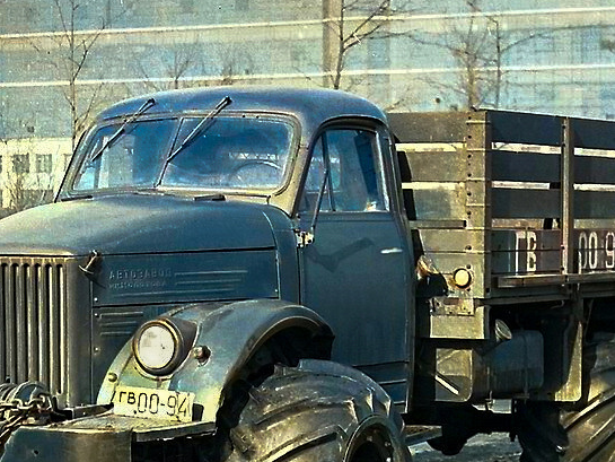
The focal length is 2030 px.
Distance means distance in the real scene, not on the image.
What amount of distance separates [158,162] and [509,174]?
216 centimetres

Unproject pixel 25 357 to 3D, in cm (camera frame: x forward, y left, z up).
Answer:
(949, 132, -59)

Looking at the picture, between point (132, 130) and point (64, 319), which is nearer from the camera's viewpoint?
point (64, 319)

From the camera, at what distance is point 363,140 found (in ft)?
37.3

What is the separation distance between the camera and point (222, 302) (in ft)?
32.6

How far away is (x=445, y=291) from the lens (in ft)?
37.9

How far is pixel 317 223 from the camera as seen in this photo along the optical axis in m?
10.7

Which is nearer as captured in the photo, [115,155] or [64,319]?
[64,319]

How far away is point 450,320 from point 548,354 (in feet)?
4.86

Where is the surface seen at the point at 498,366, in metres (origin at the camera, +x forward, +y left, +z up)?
(11.99, -1.12, -0.79)

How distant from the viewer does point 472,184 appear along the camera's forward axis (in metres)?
11.5

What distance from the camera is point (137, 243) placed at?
377 inches

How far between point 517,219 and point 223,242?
2.53 metres

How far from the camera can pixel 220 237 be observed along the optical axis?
998cm

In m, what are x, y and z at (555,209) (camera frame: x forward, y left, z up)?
(12.40, -1.50, 0.13)

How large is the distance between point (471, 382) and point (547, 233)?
1.16 m

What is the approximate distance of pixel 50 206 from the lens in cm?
1032

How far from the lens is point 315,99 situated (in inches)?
439

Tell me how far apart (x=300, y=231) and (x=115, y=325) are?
1.44m

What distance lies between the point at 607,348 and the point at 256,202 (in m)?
3.35

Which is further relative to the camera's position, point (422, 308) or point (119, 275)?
point (422, 308)
